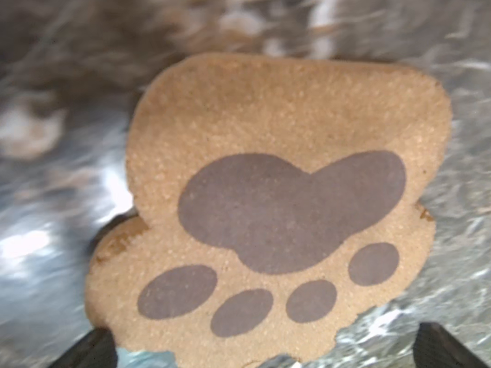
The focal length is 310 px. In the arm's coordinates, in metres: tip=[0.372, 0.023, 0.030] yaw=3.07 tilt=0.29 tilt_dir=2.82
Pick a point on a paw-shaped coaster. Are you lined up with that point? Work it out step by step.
Paw-shaped coaster: pixel (286, 158)
Where the gripper would land: (255, 302)
Offset right in the picture ≈ 0.008 m
Offset up in the picture ≈ 0.052 m
Picture right, in the arm's axes = (cos(yaw), sin(yaw)) = (cos(3.07), sin(3.07)) = (-0.997, 0.072)
Picture up, in the arm's axes = (-sin(yaw), cos(yaw)) = (-0.072, -0.997)
Move = offset right * picture right + offset up * picture up = 0.008 * (-0.997, 0.072) + 0.052 * (-0.072, -0.997) = (-0.012, -0.051) m
New position = tip + move = (0.372, 0.023) + (-0.012, -0.051) = (0.360, -0.028) m
Distance to move = sqrt((-0.012)^2 + (-0.051)^2) = 0.052 m
Lined up (within 0.02 m)? 0.052 >= 0.02, so no
